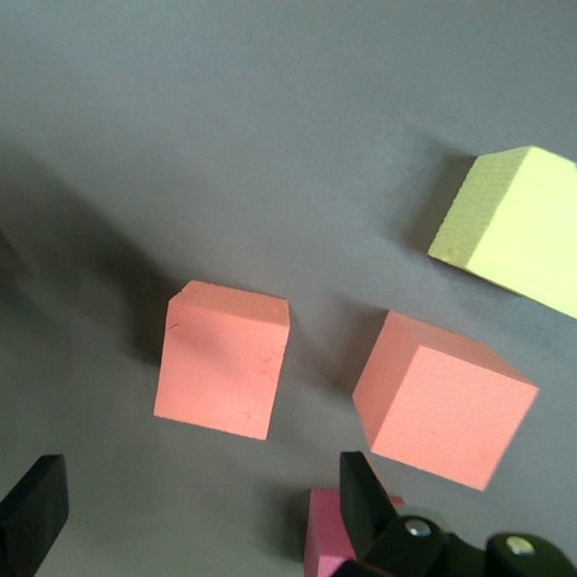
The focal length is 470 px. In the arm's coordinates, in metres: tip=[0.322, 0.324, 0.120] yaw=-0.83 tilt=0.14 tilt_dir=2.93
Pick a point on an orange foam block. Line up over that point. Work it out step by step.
Orange foam block: pixel (225, 333)
Where the gripper would land: (225, 387)
Gap right in the picture ≈ 0.000 m
Gap up in the picture ≈ 0.028 m
Picture right, in the arm's axes = (cos(yaw), sin(yaw)) = (cos(-0.83), sin(-0.83)) = (0.675, -0.738)
Picture up, in the arm's axes = (-sin(yaw), cos(yaw)) = (0.738, 0.675)
Move = gap right × picture right + gap up × picture up = 0.000 × (0.675, -0.738) + 0.028 × (0.738, 0.675) = (0.021, 0.019) m
New position = tip + move = (0.322, 0.324) + (0.021, 0.019) = (0.343, 0.343) m
Length of the move = √(0.021² + 0.019²) = 0.028 m
Lined up before the move (within 0.02 m)? 0.028 ≥ 0.02, so no
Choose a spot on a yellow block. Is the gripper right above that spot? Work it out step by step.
Yellow block: pixel (529, 225)
Where the gripper would land: (225, 387)
Gap right in the picture ≈ 0.134 m
Gap up in the picture ≈ 0.078 m
Picture right, in the arm's axes = (cos(yaw), sin(yaw)) = (cos(-0.83), sin(-0.83)) = (0.675, -0.738)
Picture up, in the arm's axes = (-sin(yaw), cos(yaw)) = (0.738, 0.675)
Move = gap right × picture right + gap up × picture up = 0.134 × (0.675, -0.738) + 0.078 × (0.738, 0.675) = (0.148, -0.046) m
New position = tip + move = (0.322, 0.324) + (0.148, -0.046) = (0.470, 0.278) m
Length of the move = √(0.148² + (-0.046)²) = 0.155 m
Lined up (within 0.02 m)? 0.155 ≥ 0.02, so no
